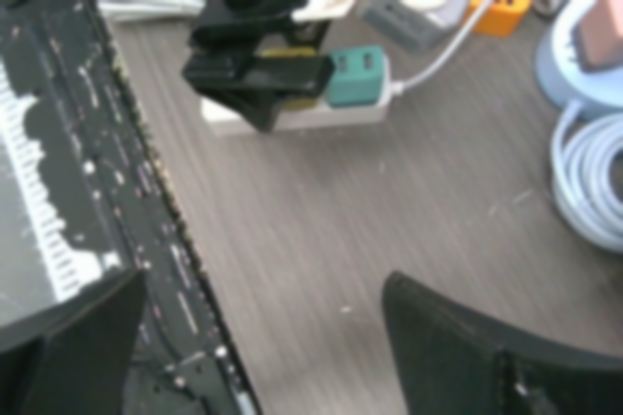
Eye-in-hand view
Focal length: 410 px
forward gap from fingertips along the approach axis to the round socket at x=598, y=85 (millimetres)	197
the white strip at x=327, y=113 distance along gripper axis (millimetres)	212
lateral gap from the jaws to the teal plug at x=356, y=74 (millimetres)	65 to the right
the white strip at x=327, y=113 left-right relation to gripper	right
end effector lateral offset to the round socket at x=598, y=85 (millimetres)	254 to the right
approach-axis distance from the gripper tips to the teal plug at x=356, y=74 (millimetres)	186
